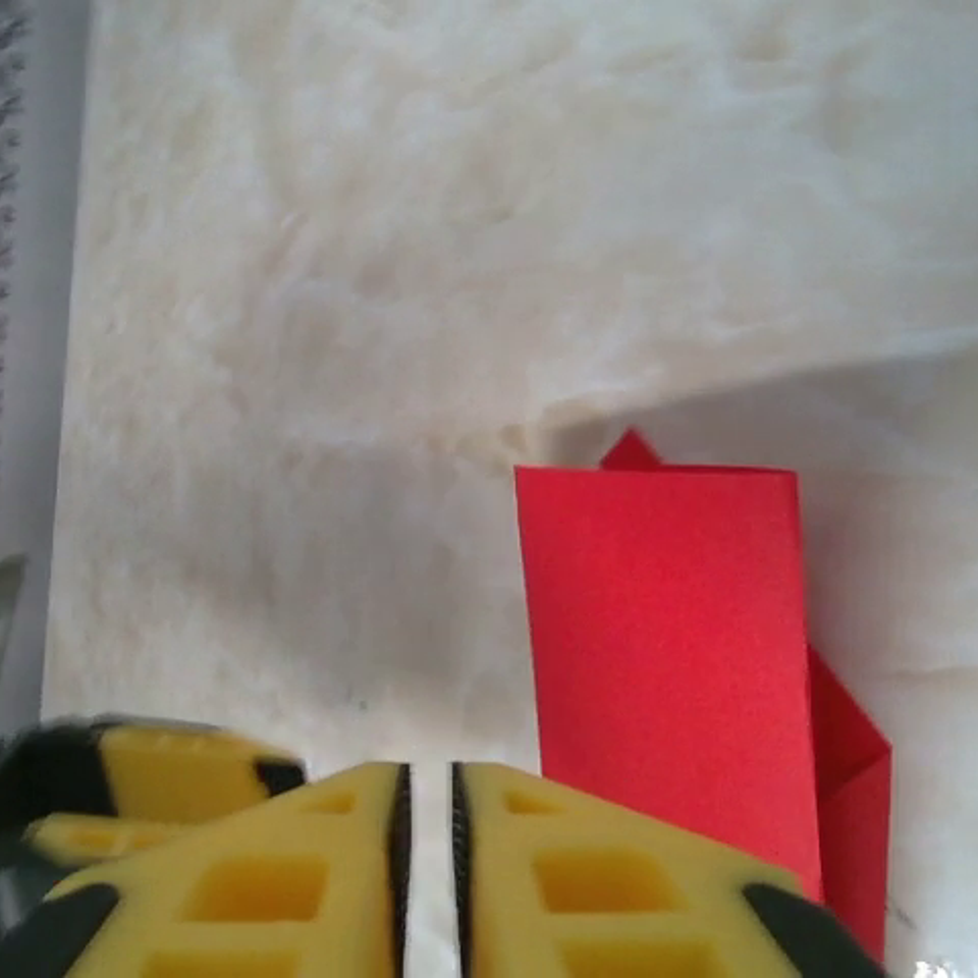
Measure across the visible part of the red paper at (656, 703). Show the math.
Real span: about 7.3 cm
Opposite edges: (538, 715), (840, 686)
Span in the image = sqrt((840 - 538)^2 + (715 - 686)^2) = 303 px
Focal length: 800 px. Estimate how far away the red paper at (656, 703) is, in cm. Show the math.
Depth = focal length * real span / span in the image = 800 * 7.3 / 303 = 19.3 cm
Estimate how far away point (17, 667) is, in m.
0.659
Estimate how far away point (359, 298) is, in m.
0.310
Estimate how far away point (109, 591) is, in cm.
52.7
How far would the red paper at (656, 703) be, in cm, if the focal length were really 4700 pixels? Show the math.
Depth = focal length * real span / span in the image = 4700 * 7.3 / 303 = 113.2 cm
